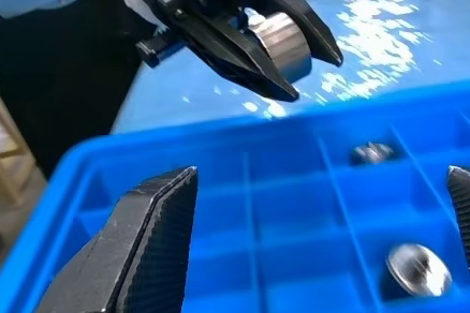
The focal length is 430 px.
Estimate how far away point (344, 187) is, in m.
0.252
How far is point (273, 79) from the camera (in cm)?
19.7
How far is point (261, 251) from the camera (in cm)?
21.6
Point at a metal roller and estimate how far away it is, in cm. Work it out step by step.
Position in the image: (280, 35)
Opposite edges: (266, 18), (307, 74)
Size in the image = √((307 - 266)² + (74 - 18)²) = 69 px
Real size ≈ 3.5 cm
Depth = focal length · real size / size in the image = 430 · 3.5 / 69 = 21.8 cm
